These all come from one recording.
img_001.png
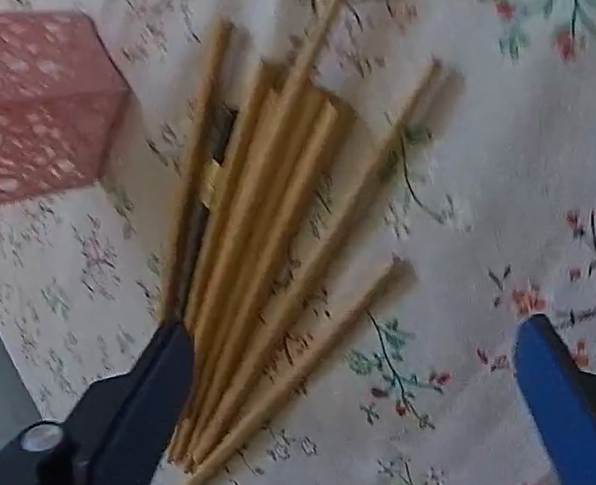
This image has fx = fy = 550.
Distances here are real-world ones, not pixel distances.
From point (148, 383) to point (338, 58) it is 0.115m.
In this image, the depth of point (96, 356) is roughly 0.346m.
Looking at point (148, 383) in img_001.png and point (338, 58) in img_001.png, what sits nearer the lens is point (148, 383) in img_001.png.
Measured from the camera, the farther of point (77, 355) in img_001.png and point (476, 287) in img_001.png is point (77, 355) in img_001.png.
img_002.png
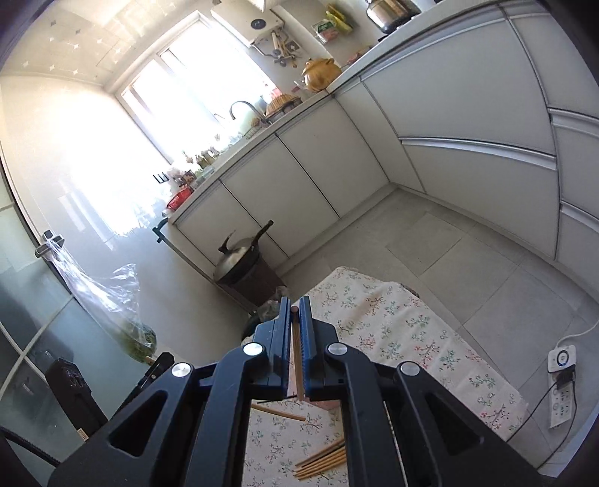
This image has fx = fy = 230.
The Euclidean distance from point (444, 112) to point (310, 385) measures 0.756m.
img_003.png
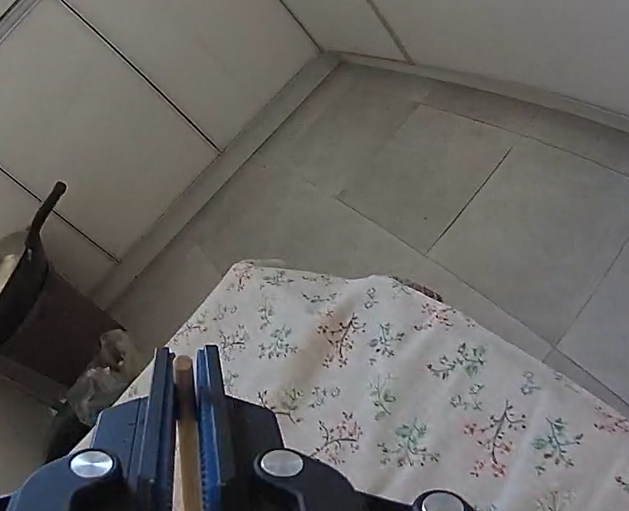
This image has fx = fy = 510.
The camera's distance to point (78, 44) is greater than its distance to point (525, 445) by 0.680m.
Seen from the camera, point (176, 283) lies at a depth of 1.261m.
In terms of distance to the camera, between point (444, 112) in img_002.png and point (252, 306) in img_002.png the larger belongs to point (252, 306) in img_002.png.
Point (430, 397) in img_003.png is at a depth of 0.427m.
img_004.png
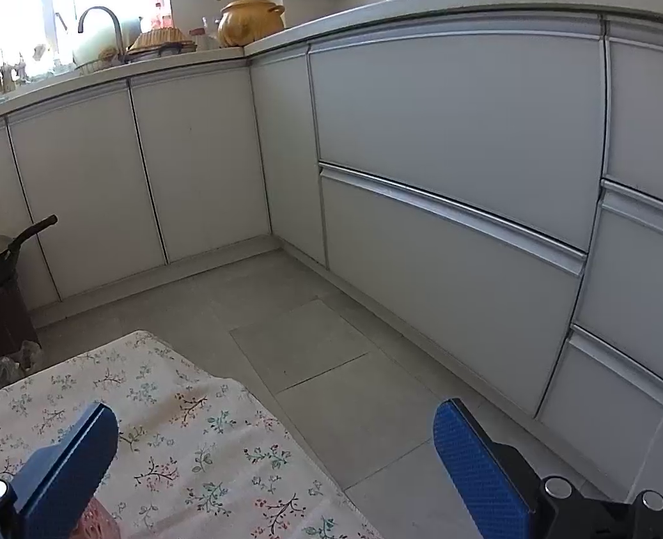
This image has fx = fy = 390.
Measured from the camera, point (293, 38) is 0.882m away.
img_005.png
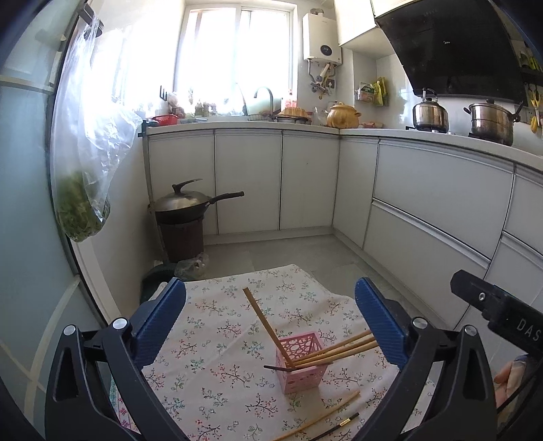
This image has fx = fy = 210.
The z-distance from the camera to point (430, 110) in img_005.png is 0.748m.
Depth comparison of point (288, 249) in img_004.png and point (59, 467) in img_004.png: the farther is point (288, 249) in img_004.png.
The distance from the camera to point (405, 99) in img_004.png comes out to 0.691m.
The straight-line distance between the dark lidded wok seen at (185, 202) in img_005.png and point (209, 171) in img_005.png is 0.314m.
